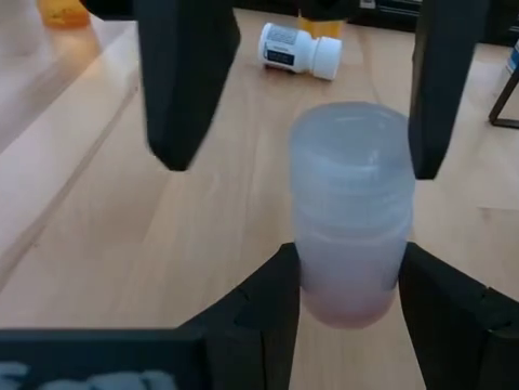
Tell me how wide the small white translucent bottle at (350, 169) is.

1.2 inches

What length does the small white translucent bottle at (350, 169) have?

2.6 inches

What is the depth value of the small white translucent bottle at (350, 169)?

3.0 inches

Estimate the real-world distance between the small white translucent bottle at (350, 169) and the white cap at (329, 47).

9.6 inches

